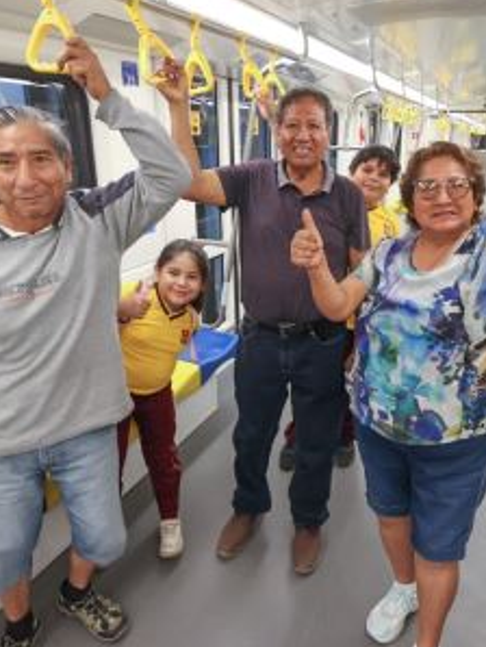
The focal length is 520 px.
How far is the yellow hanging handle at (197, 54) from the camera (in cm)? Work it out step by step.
Edge pixels: (192, 20), (208, 93)
True size: about 29.2 cm
Apparent size = sqrt((208 - 192)^2 + (93 - 20)^2) = 75 px
Distance = focal length * true size / apparent size = 520 * 29.2 / 75 = 202.5 cm
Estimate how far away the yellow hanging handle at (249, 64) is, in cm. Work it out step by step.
Edge pixels: (242, 37), (250, 99)
True size: about 29.1 cm
Apparent size = sqrt((250 - 242)^2 + (99 - 37)^2) = 63 px
Distance = focal length * true size / apparent size = 520 * 29.1 / 63 = 240.2 cm
